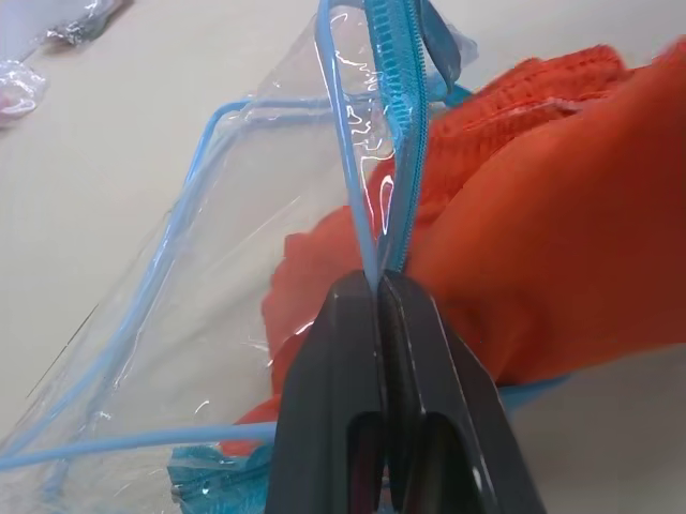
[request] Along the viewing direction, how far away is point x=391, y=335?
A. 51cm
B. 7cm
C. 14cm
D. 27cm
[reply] B. 7cm
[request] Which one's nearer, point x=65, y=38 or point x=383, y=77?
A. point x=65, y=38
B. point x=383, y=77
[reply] B. point x=383, y=77
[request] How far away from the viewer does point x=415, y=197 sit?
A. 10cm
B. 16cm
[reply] A. 10cm
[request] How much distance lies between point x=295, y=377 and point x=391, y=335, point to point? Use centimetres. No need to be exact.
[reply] 2cm
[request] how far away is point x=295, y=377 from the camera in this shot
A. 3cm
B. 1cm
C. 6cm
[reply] C. 6cm
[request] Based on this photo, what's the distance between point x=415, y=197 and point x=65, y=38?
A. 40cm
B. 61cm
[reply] B. 61cm
